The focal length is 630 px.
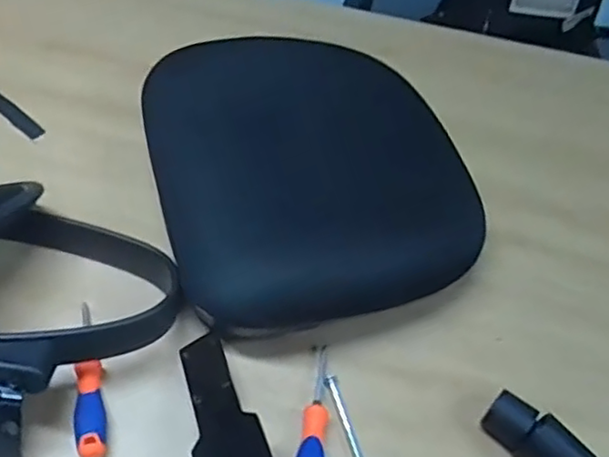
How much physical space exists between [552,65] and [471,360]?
639 millimetres

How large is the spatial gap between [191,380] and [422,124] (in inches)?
19.56

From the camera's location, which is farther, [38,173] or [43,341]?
[38,173]

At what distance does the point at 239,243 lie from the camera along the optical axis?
2.616 feet

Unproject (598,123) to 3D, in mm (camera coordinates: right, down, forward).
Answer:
(511, -183, 1124)

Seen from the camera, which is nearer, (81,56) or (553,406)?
(553,406)

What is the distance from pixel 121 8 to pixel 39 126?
0.377 m

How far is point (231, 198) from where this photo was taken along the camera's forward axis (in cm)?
85.6

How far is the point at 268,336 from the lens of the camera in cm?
74.6

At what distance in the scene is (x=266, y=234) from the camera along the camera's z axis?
84.4 cm

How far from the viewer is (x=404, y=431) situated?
70.2cm

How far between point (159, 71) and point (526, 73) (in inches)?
26.41

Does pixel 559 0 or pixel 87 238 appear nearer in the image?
pixel 87 238

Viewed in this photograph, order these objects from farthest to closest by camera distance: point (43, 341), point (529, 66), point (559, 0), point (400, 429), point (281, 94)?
point (559, 0)
point (529, 66)
point (281, 94)
point (400, 429)
point (43, 341)

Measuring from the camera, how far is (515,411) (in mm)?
683

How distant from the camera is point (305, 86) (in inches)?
38.85

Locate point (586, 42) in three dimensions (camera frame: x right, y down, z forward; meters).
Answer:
(0.597, -0.395, 1.368)

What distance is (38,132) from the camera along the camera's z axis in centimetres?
90.5

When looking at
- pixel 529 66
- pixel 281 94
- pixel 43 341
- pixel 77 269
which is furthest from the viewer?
pixel 529 66

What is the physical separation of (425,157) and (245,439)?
49.1 centimetres

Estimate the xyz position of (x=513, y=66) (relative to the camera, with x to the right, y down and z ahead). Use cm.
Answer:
(38.0, -29.4, 116.5)

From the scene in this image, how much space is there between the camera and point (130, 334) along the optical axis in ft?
2.161

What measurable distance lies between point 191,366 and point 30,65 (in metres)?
0.589
